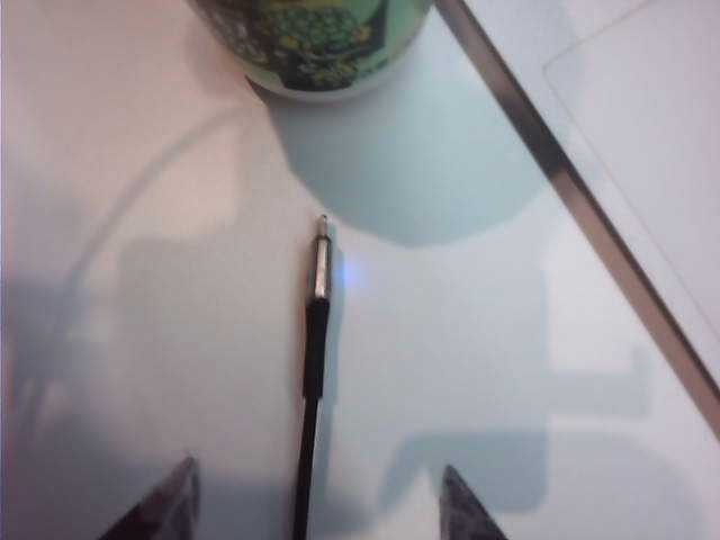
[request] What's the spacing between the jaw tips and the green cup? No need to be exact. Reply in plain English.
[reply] Roughly 93 mm.
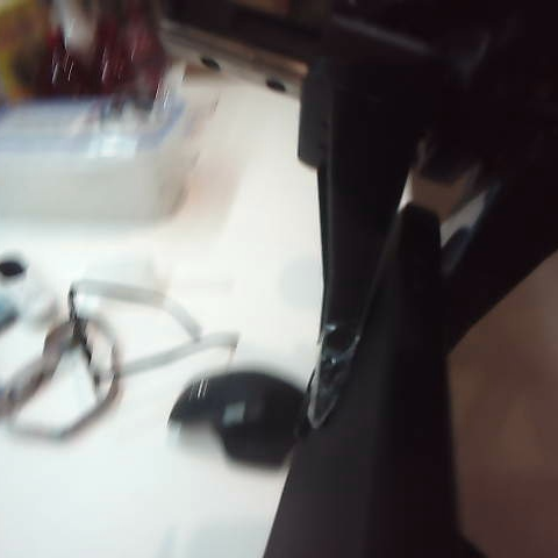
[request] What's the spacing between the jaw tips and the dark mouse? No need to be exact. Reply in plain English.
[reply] Roughly 324 mm.
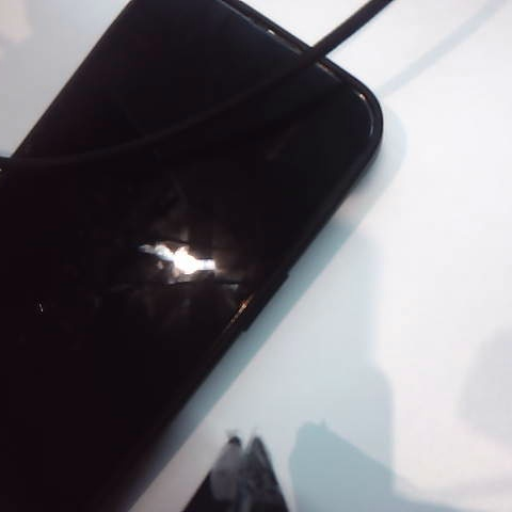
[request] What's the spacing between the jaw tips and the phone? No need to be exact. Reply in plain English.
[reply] Roughly 66 mm.
